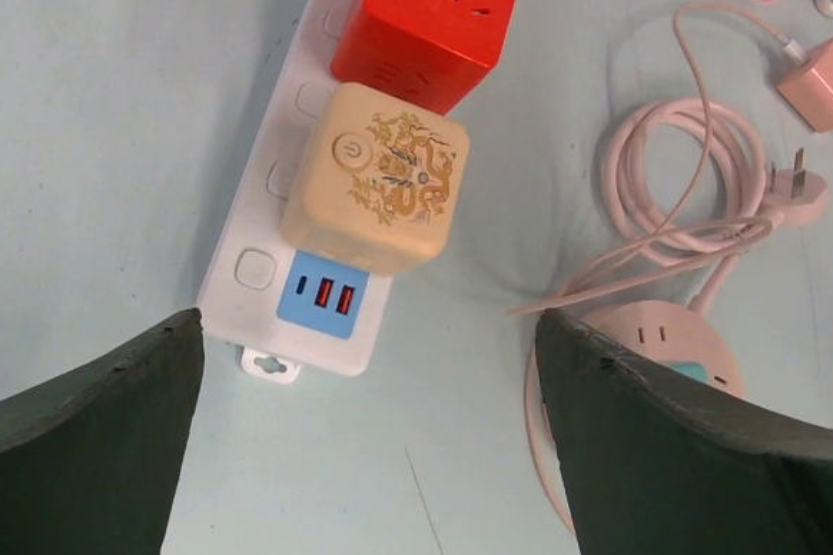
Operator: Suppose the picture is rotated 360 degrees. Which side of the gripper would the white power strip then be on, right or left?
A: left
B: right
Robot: A
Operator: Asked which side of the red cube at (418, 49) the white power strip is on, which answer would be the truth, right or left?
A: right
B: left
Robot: B
